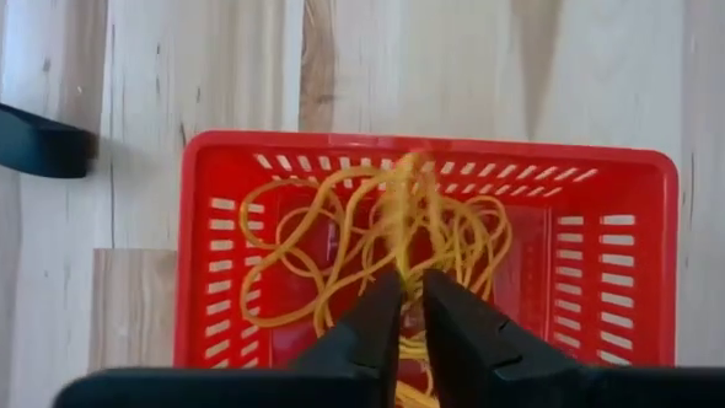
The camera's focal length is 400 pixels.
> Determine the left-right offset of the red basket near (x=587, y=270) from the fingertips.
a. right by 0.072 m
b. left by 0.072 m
a. right by 0.072 m
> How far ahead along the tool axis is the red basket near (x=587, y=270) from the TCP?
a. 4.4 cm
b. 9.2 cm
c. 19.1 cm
a. 4.4 cm
